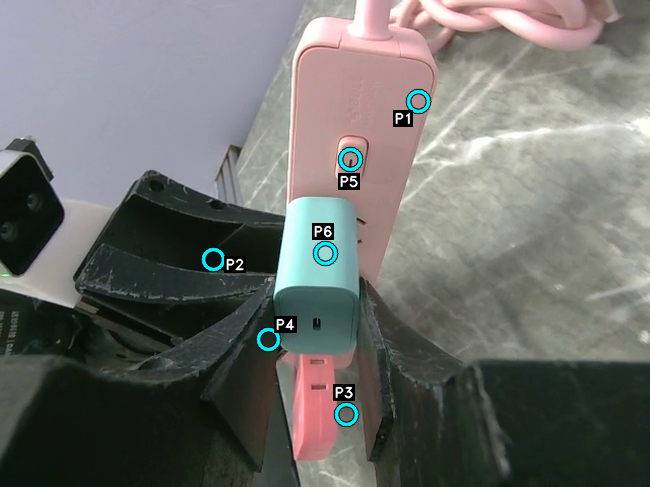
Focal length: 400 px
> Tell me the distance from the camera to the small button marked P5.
About 13.8 cm.
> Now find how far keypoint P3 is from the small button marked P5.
About 19.7 cm.
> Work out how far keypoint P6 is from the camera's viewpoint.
About 12.9 cm.
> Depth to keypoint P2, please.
About 22.5 cm.
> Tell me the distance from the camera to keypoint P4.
About 12.5 cm.
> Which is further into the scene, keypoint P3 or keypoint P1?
Keypoint P3.
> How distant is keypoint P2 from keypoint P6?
About 11.6 cm.
